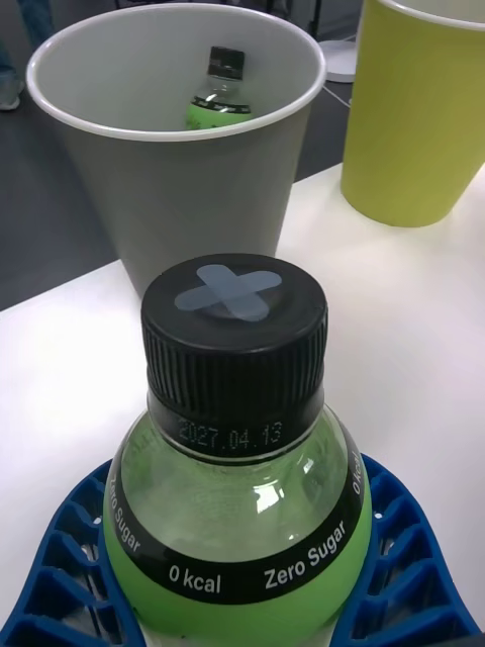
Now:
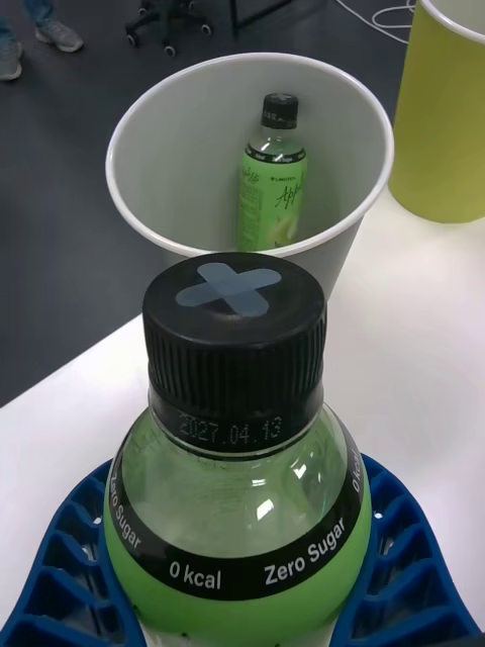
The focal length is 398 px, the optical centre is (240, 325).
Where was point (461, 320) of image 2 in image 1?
[405, 312]
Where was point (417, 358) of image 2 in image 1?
[359, 343]
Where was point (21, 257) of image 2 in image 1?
out of view
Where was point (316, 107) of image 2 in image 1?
[263, 63]
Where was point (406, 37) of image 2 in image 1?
hidden
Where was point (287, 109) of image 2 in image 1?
[234, 56]
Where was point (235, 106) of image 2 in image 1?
[186, 60]
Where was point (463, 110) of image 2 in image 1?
[405, 94]
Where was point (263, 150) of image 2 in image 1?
[208, 100]
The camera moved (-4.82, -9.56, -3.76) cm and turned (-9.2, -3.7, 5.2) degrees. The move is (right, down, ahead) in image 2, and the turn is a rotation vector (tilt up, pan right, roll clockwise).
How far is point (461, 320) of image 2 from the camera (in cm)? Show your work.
In image 1: (405, 312)
Lens distortion: small
Without the rotation = (405, 312) rotated by (9.2, 3.7, -5.2) degrees = (435, 229)
Disparity in y = 229 - 320 = -91 px
Pixels from centre = 229 - 325 = -96 px
Depth = (focal length · move down - pixels from centre · move ahead) / disparity = (398 · (-9.56) - (-96) · (-3.76)) / (-91) = (-3804.88 - 360.96) / (-91) = -4165.84 / (-91) = 45.8 cm
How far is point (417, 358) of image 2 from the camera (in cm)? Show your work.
In image 1: (359, 343)
Lens distortion: small
Without the rotation = (359, 343) rotated by (9.2, 3.7, -5.2) degrees = (387, 266)
Disparity in y = 266 - 358 = -92 px
Pixels from centre = 266 - 325 = -59 px
Depth = (focal length · move down - pixels from centre · move ahead) / disparity = (398 · (-9.56) - (-59) · (-3.76)) / (-92) = (-3804.88 - 221.84) / (-92) = -4026.72 / (-92) = 43.8 cm
